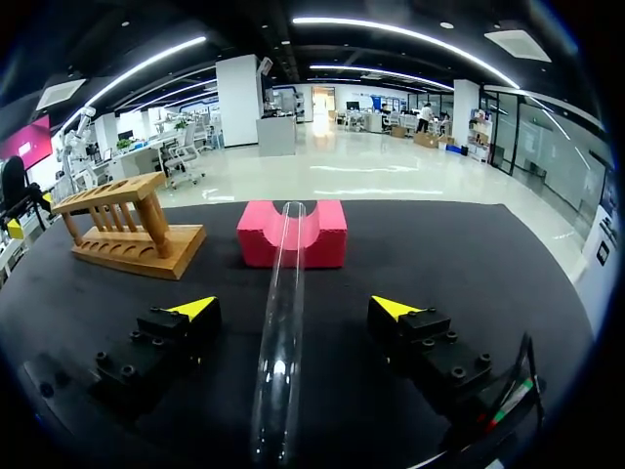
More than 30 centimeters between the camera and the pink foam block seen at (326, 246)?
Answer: No.
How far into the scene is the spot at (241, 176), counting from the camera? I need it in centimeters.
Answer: 286.7 centimeters.
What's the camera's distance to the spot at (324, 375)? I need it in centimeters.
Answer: 8.9 centimeters.
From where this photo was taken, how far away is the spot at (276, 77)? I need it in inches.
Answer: 189.5 inches.
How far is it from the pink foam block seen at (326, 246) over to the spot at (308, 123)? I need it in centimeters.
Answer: 588.5 centimeters.
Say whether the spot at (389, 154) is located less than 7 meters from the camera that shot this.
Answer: Yes.
